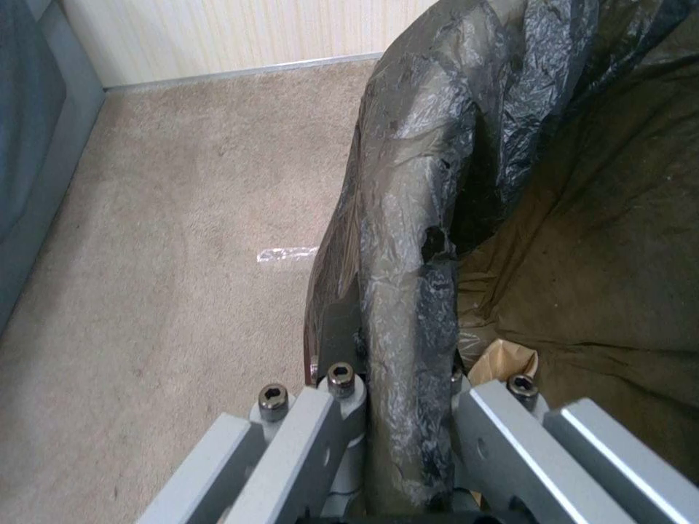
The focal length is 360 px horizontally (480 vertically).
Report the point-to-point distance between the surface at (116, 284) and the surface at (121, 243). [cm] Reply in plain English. As the crow flies, the surface at (116, 284) to the surface at (121, 243) is 7.1 cm.
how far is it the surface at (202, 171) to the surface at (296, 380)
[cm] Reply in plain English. The distance separating the surface at (202, 171) and the surface at (296, 380) is roughly 41.5 cm.
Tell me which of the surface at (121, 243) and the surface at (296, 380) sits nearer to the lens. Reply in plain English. Out of the surface at (121, 243) and the surface at (296, 380), closest to the camera is the surface at (296, 380).
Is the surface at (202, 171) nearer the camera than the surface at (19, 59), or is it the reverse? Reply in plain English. Depth-wise, of the surface at (202, 171) and the surface at (19, 59), the nearer is the surface at (19, 59).
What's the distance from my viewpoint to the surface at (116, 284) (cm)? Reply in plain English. In this image, the depth of the surface at (116, 284) is roughly 62.4 cm.
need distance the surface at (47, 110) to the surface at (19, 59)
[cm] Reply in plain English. The estimated distance from the surface at (19, 59) to the surface at (47, 110) is 6.2 cm.
